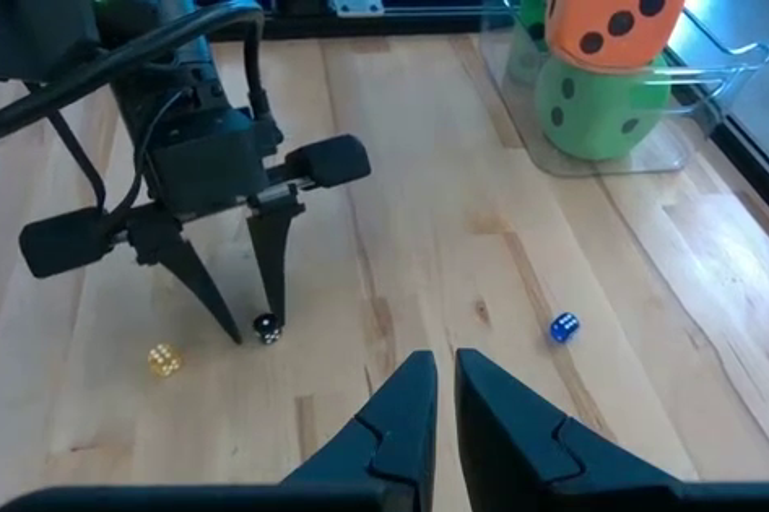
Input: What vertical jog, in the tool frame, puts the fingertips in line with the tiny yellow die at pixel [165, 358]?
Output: down by 9.3 centimetres
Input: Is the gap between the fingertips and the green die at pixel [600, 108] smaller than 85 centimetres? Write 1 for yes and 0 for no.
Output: 1
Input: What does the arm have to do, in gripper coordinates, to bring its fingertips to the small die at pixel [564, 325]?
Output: right by 9.3 centimetres, down by 8.4 centimetres, forward by 21.6 centimetres
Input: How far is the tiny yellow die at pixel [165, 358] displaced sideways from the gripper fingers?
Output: left by 15.4 centimetres
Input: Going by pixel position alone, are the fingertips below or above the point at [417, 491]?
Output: above
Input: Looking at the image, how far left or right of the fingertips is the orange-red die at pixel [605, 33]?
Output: right by 13.2 centimetres
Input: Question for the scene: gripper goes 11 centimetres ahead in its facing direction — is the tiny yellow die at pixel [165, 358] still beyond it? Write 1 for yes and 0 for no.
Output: 1
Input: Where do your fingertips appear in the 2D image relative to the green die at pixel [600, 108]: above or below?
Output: below
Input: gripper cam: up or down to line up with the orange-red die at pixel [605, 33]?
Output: up
